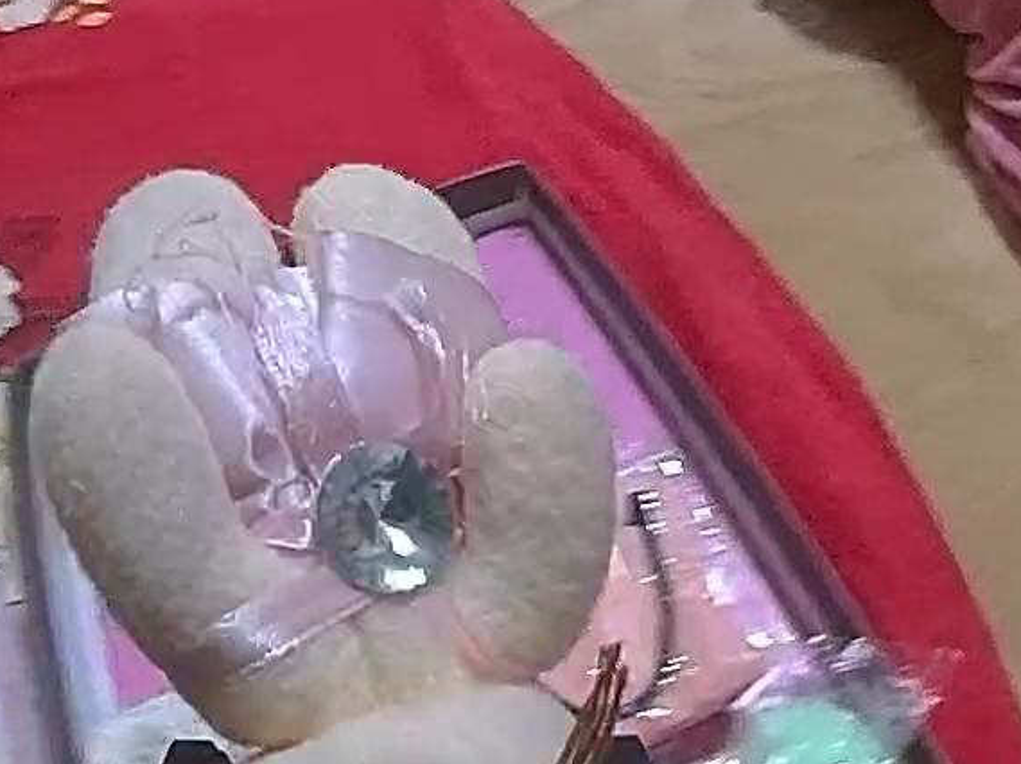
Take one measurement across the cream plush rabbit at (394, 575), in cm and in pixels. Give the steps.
True size: about 5.1 cm
Edges: (140, 645), (612, 515)
Size in the image = sqrt((612 - 140)^2 + (645 - 515)^2) = 490 px
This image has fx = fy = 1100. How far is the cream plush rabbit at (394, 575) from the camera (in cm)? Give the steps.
Depth = focal length * true size / size in the image = 1100 * 5.1 / 490 = 11.4 cm
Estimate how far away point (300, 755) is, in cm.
10.0
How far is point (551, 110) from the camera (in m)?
0.49
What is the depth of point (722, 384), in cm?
37.2
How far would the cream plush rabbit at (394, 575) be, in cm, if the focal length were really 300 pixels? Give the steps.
Depth = focal length * true size / size in the image = 300 * 5.1 / 490 = 3.1 cm
